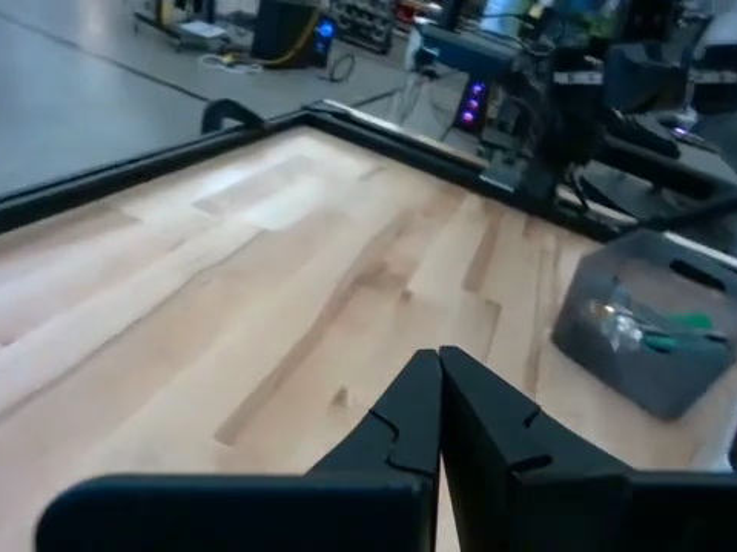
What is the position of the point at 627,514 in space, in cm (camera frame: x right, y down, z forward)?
(1.9, 1.7, 3.5)

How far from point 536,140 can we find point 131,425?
59.4cm

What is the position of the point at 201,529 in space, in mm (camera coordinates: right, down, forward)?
(-12, 19, 36)

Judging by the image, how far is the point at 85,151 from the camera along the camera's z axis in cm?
239.8

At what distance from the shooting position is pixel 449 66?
1157 mm

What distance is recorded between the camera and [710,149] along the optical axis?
50.50 inches

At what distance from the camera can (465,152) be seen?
0.795 m

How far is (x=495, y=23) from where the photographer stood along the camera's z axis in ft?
4.425

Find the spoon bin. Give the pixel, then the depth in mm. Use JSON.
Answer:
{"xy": [633, 376], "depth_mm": 390}

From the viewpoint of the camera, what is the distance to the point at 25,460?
24.0 cm

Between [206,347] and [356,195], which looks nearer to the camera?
[206,347]

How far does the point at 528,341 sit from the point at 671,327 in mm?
115

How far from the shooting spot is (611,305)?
390 millimetres

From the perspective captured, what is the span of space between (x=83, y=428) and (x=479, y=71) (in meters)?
1.091

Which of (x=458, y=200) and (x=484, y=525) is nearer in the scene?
(x=484, y=525)

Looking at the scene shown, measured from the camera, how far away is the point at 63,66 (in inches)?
128.90

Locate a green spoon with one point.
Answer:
(690, 322)

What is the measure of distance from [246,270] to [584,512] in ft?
1.285

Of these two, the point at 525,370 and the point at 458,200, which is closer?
the point at 525,370
